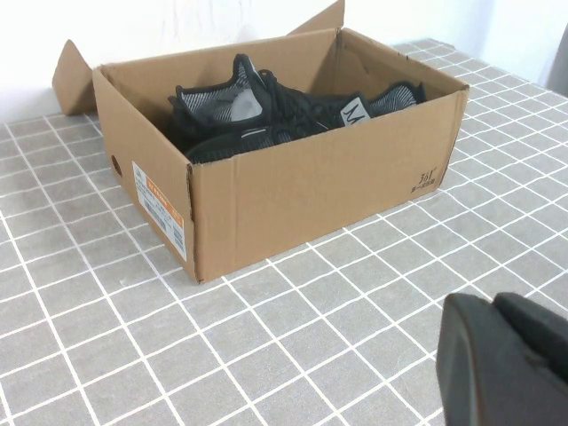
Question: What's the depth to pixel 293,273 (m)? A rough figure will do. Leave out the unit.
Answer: 0.50

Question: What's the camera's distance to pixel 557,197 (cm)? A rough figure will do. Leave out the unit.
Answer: 62

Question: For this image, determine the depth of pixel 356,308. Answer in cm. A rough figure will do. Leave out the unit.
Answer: 47

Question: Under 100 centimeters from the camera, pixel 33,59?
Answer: yes

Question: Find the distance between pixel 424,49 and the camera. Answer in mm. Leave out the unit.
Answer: 1013

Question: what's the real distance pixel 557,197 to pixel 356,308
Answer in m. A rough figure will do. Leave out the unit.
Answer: 0.32

